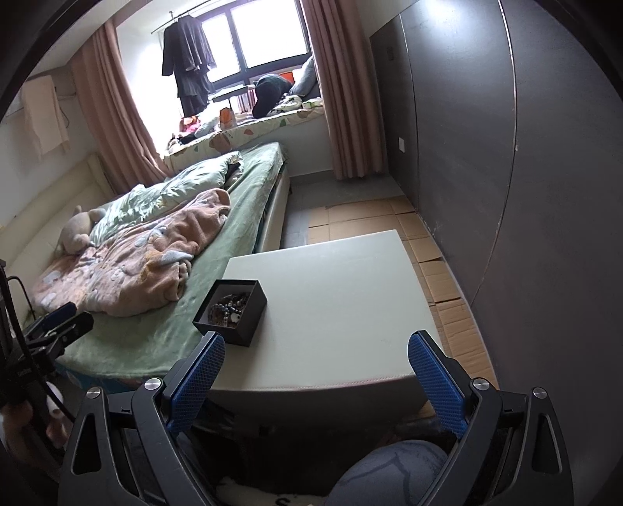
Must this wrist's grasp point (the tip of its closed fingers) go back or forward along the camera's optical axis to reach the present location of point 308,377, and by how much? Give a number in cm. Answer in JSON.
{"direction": "forward", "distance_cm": 21.2}

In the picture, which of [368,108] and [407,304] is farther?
[368,108]

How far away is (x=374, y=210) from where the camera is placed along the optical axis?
1.477 m

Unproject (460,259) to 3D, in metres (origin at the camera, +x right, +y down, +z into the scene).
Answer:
(0.611, -0.034, 0.880)

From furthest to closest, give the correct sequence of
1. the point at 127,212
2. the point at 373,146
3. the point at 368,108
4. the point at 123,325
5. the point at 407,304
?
1. the point at 373,146
2. the point at 368,108
3. the point at 127,212
4. the point at 123,325
5. the point at 407,304

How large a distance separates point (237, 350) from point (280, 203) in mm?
1086

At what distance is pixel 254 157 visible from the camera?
140.2 cm

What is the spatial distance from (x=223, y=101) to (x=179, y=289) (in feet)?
6.216

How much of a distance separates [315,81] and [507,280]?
1973mm

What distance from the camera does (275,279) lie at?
20.75 inches

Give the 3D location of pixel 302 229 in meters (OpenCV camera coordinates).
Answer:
(-0.077, -0.236, 1.479)

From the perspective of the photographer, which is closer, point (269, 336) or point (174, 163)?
point (269, 336)

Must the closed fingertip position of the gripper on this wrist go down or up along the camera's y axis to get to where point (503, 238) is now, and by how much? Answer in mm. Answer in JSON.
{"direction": "up", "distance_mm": 123}

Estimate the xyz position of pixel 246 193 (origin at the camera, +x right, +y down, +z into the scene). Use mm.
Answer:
(-288, -314, 950)

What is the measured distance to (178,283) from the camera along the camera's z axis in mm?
553

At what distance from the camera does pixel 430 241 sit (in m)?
1.155

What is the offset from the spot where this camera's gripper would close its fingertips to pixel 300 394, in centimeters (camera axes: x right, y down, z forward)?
(-2.4, 15.7, 20.2)

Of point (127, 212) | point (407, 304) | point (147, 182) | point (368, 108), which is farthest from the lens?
point (147, 182)

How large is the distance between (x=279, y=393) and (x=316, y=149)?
73.01 inches

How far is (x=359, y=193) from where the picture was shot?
1.691 m

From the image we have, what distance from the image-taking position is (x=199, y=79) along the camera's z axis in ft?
5.395

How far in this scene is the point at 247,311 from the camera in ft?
1.340

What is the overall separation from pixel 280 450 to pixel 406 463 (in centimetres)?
58.8

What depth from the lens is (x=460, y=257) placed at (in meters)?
0.872

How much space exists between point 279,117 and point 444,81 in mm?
1342

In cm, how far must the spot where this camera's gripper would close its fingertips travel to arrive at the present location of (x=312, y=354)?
26.5

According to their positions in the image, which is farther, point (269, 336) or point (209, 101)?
point (209, 101)
